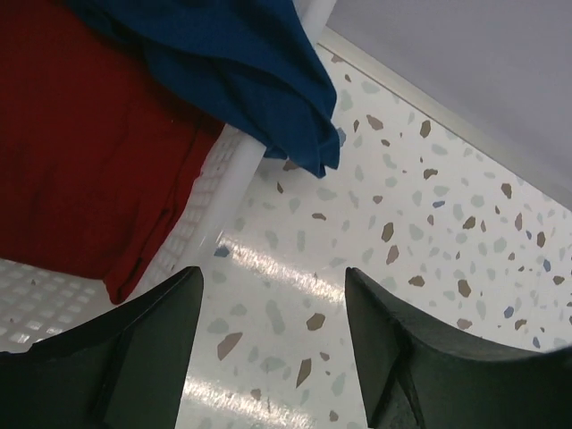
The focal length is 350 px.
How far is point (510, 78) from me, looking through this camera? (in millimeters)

about 312 mm

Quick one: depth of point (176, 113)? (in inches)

about 9.2 in

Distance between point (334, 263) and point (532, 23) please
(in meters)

about 0.244 m

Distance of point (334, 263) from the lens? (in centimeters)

about 32.5 cm

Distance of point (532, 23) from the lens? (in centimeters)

about 25.8 cm

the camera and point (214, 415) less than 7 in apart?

no

